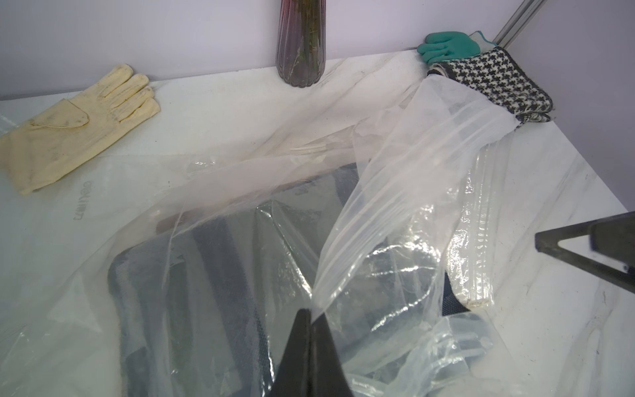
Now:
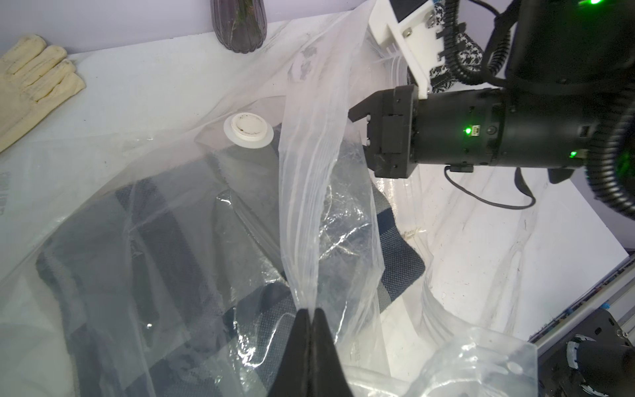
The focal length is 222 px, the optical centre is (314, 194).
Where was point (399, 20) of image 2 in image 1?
moved
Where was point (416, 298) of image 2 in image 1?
[472, 369]
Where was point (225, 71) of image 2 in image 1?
[282, 103]
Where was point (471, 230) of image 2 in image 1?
[537, 295]
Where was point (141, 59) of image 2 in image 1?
[209, 88]
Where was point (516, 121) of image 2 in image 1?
moved
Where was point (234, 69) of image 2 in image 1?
[291, 102]
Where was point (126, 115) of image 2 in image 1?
[191, 139]
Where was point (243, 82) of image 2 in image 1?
[298, 114]
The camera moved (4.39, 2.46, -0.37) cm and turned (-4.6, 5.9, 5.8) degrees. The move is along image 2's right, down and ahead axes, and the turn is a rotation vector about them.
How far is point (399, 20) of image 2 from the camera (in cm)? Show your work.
In image 1: it moved, so can't triangulate
Depth by eye ~ 18.3 cm
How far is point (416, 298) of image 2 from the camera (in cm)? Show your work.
In image 1: (472, 369)
Lens distortion: small, but non-square pixels can throw off triangulation
Depth by eye ~ 34.2 cm
